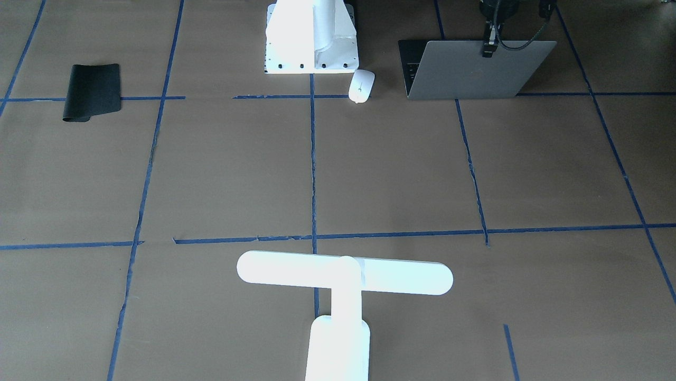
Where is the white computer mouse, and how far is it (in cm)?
(361, 84), 99.2 cm
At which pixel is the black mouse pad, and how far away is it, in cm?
(93, 89), 97.8 cm
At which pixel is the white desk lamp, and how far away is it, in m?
(338, 345), 0.423 m
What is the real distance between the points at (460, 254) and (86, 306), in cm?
81.0
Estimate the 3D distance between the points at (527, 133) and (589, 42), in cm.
43.5
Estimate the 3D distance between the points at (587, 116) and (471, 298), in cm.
63.7
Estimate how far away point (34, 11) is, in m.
1.069
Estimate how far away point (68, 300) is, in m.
0.756
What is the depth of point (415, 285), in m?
0.462
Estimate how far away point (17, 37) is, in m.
1.024
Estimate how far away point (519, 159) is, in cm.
94.8
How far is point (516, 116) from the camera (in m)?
1.009
